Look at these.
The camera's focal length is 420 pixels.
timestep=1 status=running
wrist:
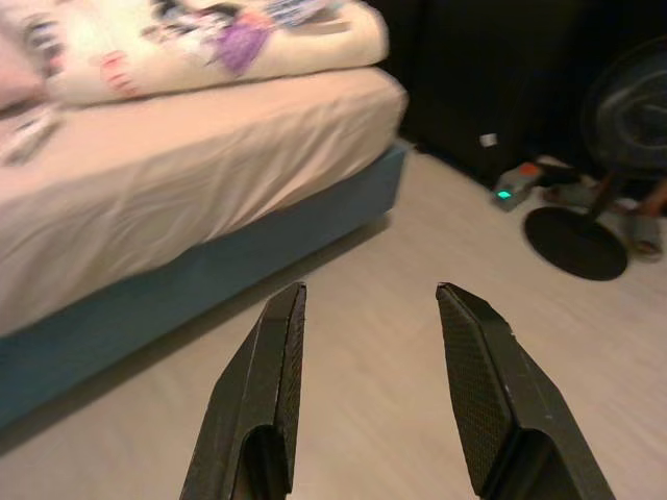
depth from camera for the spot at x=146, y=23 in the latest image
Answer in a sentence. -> Measured from the camera, the spot at x=146, y=23 in the latest image is 76.9 centimetres away.
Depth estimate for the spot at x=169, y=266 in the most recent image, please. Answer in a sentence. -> The distance between the lens and the spot at x=169, y=266 in the most recent image is 75.4 centimetres.
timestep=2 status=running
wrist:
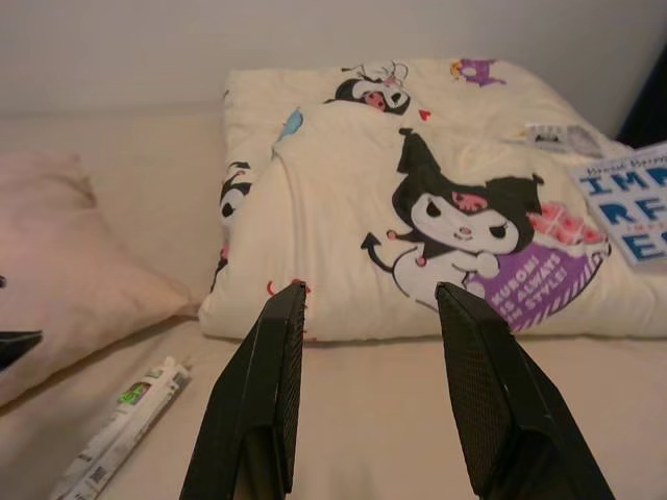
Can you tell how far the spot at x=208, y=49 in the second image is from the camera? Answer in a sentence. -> The spot at x=208, y=49 in the second image has a depth from the camera of 83.5 centimetres.
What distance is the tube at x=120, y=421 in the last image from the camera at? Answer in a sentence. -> The distance from the camera to the tube at x=120, y=421 in the last image is 36.8 centimetres.
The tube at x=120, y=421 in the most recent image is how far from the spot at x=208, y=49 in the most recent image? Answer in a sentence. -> The spot at x=208, y=49 in the most recent image and the tube at x=120, y=421 in the most recent image are 71.7 centimetres apart.
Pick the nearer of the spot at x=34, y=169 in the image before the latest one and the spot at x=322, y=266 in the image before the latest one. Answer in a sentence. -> Comparing the spot at x=34, y=169 in the image before the latest one with the spot at x=322, y=266 in the image before the latest one, the nearer to the camera is the spot at x=34, y=169 in the image before the latest one.
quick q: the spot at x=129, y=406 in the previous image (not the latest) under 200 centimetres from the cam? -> Yes.
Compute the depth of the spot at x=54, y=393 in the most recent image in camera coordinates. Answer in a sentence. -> Relative to the camera, the spot at x=54, y=393 in the most recent image sits at a depth of 39.8 centimetres.
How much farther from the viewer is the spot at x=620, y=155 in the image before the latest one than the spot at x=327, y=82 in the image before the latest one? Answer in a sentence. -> The front-to-back separation from the spot at x=327, y=82 in the image before the latest one back to the spot at x=620, y=155 in the image before the latest one is 23.1 centimetres.
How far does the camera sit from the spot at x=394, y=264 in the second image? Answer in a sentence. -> The spot at x=394, y=264 in the second image sits 40.9 centimetres from the camera.
